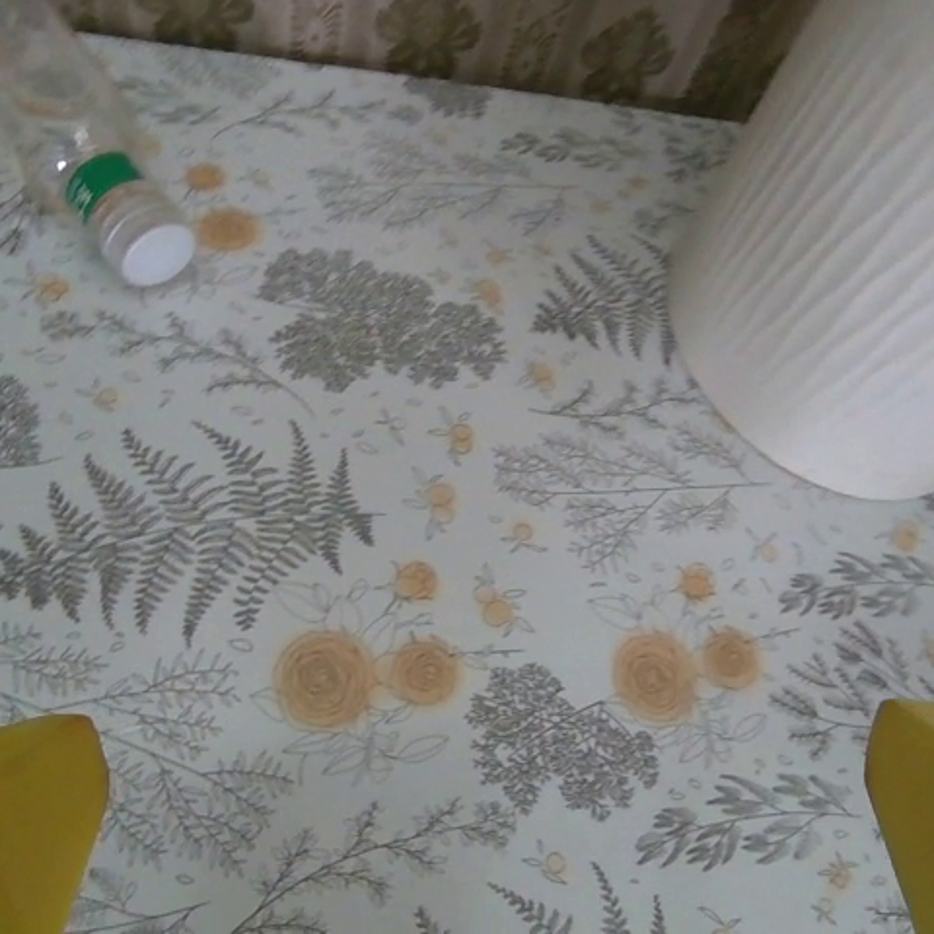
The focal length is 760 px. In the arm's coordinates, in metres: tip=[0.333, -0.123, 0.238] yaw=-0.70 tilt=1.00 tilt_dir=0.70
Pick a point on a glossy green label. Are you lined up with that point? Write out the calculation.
Glossy green label: at (106, 170)
Spot straight below the gripper: (326, 854)
Offset right in the image ~ -0.127 m
Offset up in the image ~ 0.271 m
Image right, in the arm's axes = (cos(yaw), sin(yaw)) = (cos(-0.70), sin(-0.70)) = (0.765, -0.644)
Image up, in the arm's axes = (-sin(yaw), cos(yaw)) = (0.644, 0.765)
Move = offset right * image right + offset up * image up = -0.127 * (0.765, -0.644) + 0.271 * (0.644, 0.765) = (0.077, 0.289) m
Goal = tip + move = (0.333, -0.123) + (0.077, 0.289) = (0.410, 0.166) m
Length of the move = sqrt(0.077**2 + 0.289**2) = 0.299 m
Lined up (within 0.02 m)? 0.299 >= 0.02, so no
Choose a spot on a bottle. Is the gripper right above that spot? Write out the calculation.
Bottle: at (51, 107)
Spot straight below the gripper: (326, 854)
Offset right in the image ~ -0.156 m
Offset up in the image ~ 0.301 m
Image right, in the arm's axes = (cos(yaw), sin(yaw)) = (cos(-0.70), sin(-0.70)) = (0.765, -0.644)
Image up, in the arm's axes = (-sin(yaw), cos(yaw)) = (0.644, 0.765)
Move = offset right * image right + offset up * image up = -0.156 * (0.765, -0.644) + 0.301 * (0.644, 0.765) = (0.075, 0.331) m
Goal = tip + move = (0.333, -0.123) + (0.075, 0.331) = (0.408, 0.208) m
Length of the move = sqrt(0.075**2 + 0.331**2) = 0.339 m
Lined up (within 0.02 m)? 0.339 >= 0.02, so no
